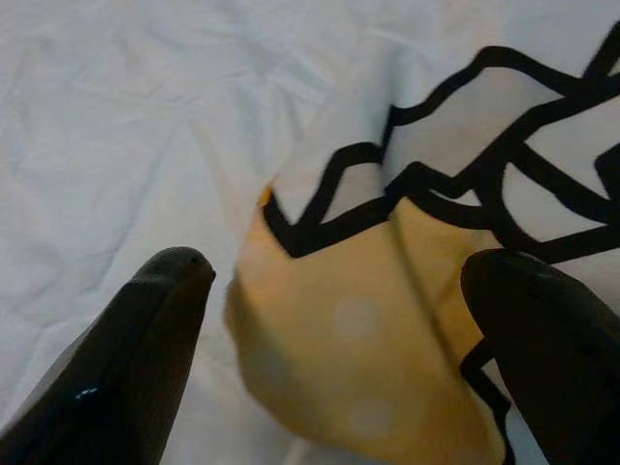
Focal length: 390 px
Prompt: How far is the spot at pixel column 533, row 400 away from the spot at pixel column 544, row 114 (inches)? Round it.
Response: 3 inches.

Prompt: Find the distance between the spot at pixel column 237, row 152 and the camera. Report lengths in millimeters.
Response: 160 millimeters.

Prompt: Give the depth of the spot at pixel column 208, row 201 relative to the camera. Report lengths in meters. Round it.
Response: 0.16 meters.

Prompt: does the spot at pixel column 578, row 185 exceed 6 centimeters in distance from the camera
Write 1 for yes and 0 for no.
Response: 1

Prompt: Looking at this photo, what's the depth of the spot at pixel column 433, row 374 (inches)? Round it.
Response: 4 inches.

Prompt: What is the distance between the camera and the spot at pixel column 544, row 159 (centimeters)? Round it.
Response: 11 centimeters.

